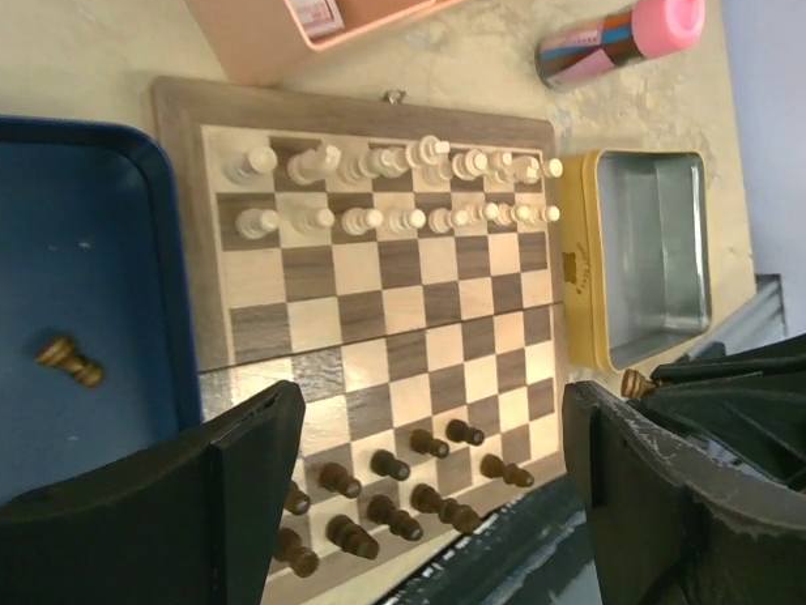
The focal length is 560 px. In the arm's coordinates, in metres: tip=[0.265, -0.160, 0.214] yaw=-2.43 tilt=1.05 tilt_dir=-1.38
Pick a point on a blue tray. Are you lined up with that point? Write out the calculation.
Blue tray: pixel (47, 254)
Going straight down, the gripper lands at: (220, 353)
Offset right in the picture ~ -0.071 m
Offset up in the picture ~ 0.047 m
Picture right, in the arm's axes = (cos(yaw), sin(yaw)) = (cos(-2.43), sin(-2.43)) = (-0.757, -0.653)
Picture up, in the arm's axes = (-sin(yaw), cos(yaw)) = (0.653, -0.757)
Move = offset right * picture right + offset up * picture up = -0.071 * (-0.757, -0.653) + 0.047 * (0.653, -0.757) = (0.084, 0.011) m
New position = tip + move = (0.265, -0.160) + (0.084, 0.011) = (0.349, -0.149) m
Distance to move = sqrt(0.084**2 + 0.011**2) = 0.085 m
Lined up (within 0.02 m)? 0.085 >= 0.02, so no
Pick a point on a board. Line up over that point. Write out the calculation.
Board: pixel (409, 320)
Going straight down, the gripper lands at: (220, 353)
Offset right in the picture ~ 0.115 m
Offset up in the picture ~ 0.016 m
Picture right, in the arm's axes = (cos(yaw), sin(yaw)) = (cos(-2.43), sin(-2.43)) = (-0.757, -0.653)
Picture up, in the arm's axes = (-sin(yaw), cos(yaw)) = (0.653, -0.757)
Move = offset right * picture right + offset up * picture up = 0.115 * (-0.757, -0.653) + 0.016 * (0.653, -0.757) = (-0.077, -0.087) m
New position = tip + move = (0.265, -0.160) + (-0.077, -0.087) = (0.188, -0.247) m
Distance to move = sqrt((-0.077)**2 + (-0.087)**2) = 0.116 m
Lined up already (within 0.02 m)? 0.116 >= 0.02, so no
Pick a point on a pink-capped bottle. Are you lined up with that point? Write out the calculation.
Pink-capped bottle: pixel (655, 29)
Going straight down, the gripper lands at: (220, 353)
Offset right in the picture ~ 0.253 m
Offset up in the picture ~ 0.216 m
Picture right, in the arm's axes = (cos(yaw), sin(yaw)) = (cos(-2.43), sin(-2.43)) = (-0.757, -0.653)
Picture up, in the arm's axes = (-sin(yaw), cos(yaw)) = (0.653, -0.757)
Move = offset right * picture right + offset up * picture up = 0.253 * (-0.757, -0.653) + 0.216 * (0.653, -0.757) = (-0.050, -0.329) m
New position = tip + move = (0.265, -0.160) + (-0.050, -0.329) = (0.215, -0.489) m
Distance to move = sqrt((-0.050)**2 + (-0.329)**2) = 0.333 m
Lined up (within 0.02 m)? 0.333 >= 0.02, so no
